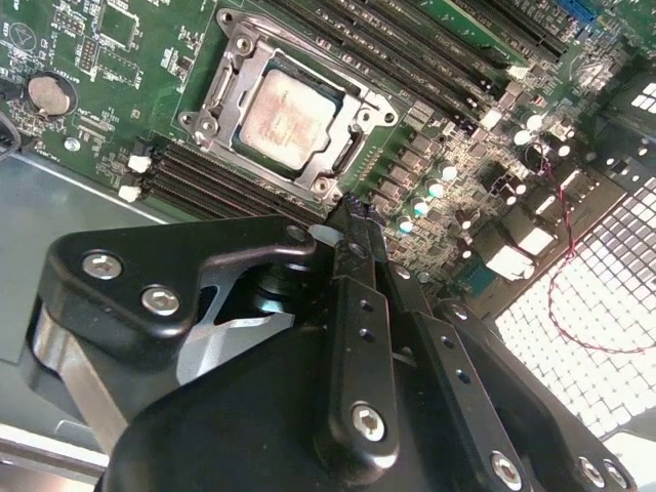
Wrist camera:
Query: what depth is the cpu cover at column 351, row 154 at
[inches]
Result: Estimated at 8.8 in.
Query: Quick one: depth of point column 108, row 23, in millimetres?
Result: The depth is 195 mm.
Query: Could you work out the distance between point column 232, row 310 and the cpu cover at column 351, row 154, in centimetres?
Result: ~14.3 cm
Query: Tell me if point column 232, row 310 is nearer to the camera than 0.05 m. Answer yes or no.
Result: No
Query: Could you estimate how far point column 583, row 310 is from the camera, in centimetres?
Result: Close to 19.7 cm.
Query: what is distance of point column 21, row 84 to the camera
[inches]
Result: It's roughly 8.3 in from the lens.
